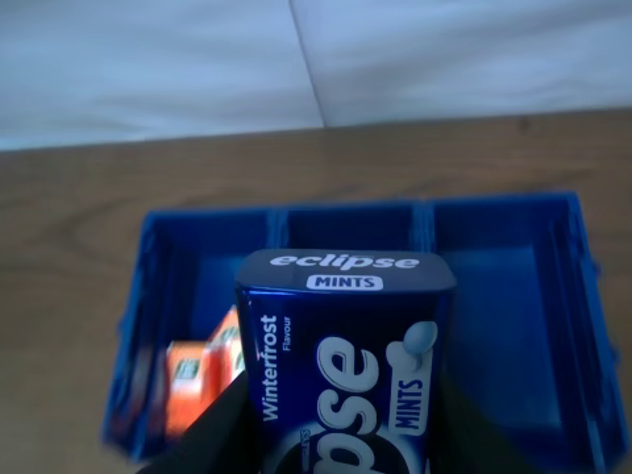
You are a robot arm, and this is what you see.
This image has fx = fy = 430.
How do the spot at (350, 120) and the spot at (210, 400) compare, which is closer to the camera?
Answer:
spot at (210, 400)
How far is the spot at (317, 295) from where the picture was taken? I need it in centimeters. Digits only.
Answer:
6.2
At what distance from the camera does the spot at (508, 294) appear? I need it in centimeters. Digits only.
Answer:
32.2
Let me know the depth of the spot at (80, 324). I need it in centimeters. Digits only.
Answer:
39.5
